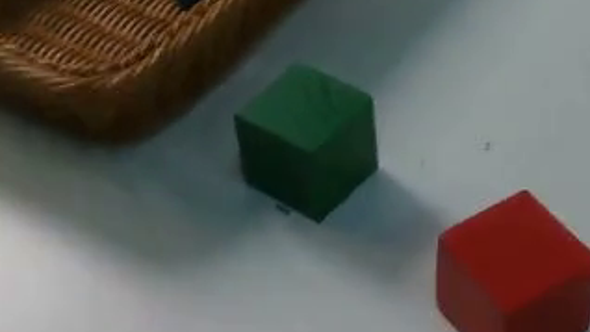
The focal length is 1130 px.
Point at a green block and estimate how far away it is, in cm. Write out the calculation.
Location: (307, 130)
Endpoints: (257, 188), (360, 92)
Apparent span = √((360 - 257)² + (188 - 92)²) = 141 px
True span ≈ 7.2 cm
Depth = focal length · true span / apparent span = 1130 · 7.2 / 141 = 57.7 cm
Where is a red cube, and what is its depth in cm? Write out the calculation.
Location: (516, 277)
Endpoints: (458, 330), (570, 233)
Apparent span = √((570 - 458)² + (330 - 233)²) = 148 px
True span ≈ 6.6 cm
Depth = focal length · true span / apparent span = 1130 · 6.6 / 148 = 50.4 cm
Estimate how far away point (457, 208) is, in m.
0.558
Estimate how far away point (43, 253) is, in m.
0.549
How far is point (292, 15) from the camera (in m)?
0.679
